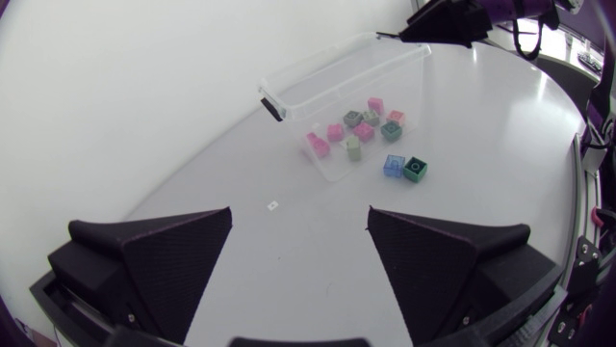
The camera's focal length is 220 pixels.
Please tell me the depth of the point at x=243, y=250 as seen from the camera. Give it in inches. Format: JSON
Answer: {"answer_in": 14}
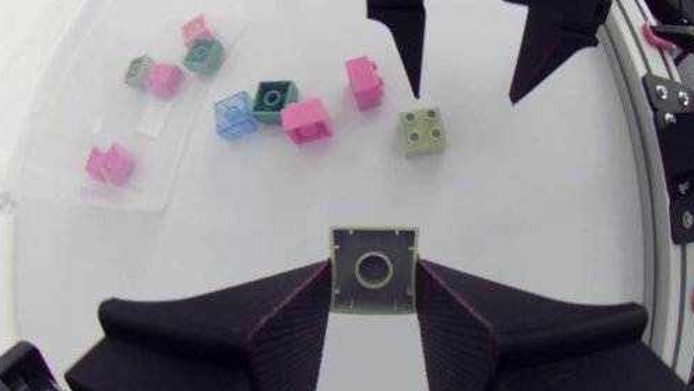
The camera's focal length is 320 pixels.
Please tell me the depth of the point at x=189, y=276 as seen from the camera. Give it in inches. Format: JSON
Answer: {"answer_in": 10}
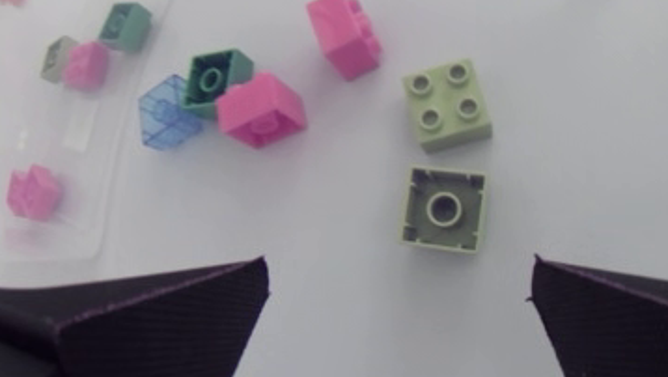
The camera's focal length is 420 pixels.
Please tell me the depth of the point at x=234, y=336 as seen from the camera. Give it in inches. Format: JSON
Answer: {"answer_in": 4}
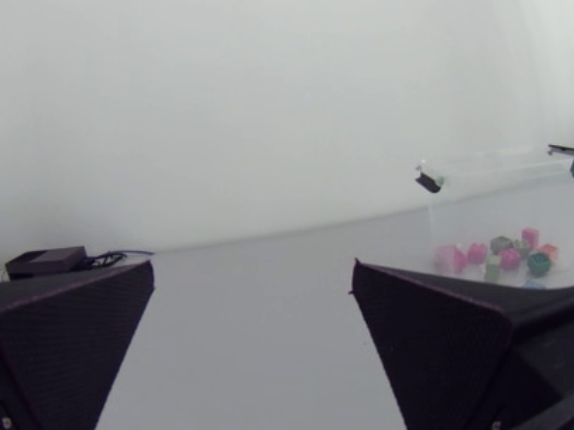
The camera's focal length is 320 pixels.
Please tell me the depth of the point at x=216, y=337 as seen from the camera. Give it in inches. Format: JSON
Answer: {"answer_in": 16}
